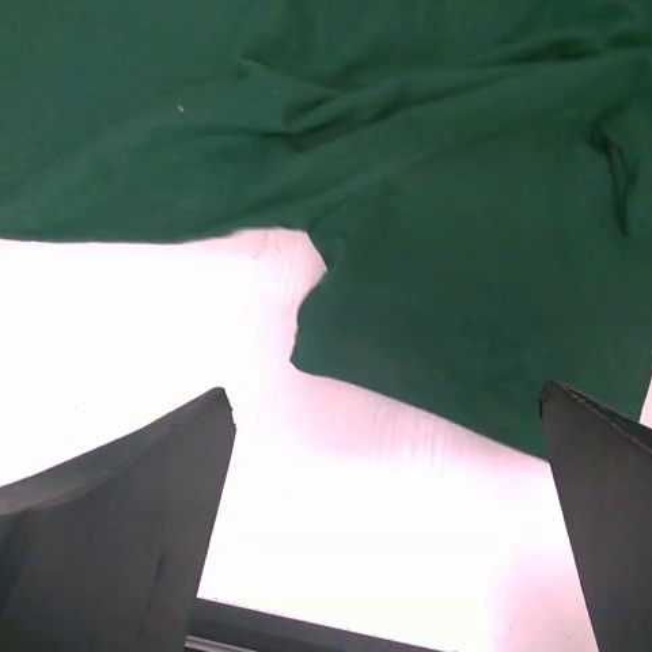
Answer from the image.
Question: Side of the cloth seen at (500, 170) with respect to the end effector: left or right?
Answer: right

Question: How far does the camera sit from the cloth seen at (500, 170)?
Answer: around 278 millimeters

